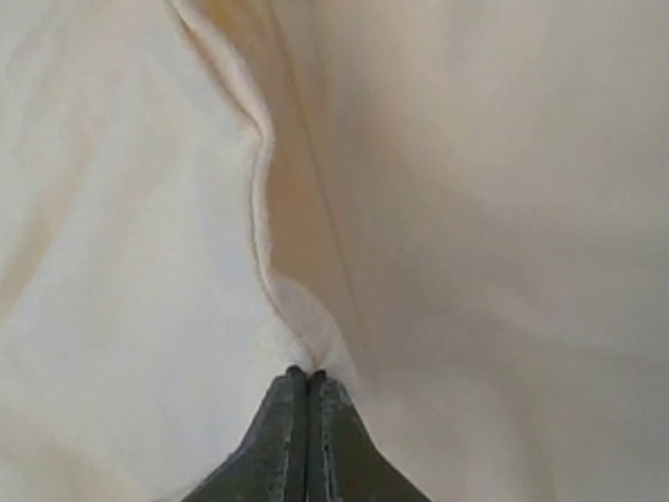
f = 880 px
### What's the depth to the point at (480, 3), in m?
0.169 metres

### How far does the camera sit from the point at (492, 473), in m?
0.215 metres

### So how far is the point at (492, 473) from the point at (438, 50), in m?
0.104 metres

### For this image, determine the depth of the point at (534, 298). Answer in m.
0.191 metres

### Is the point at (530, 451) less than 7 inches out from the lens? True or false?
false

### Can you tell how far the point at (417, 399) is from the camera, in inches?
8.3 inches

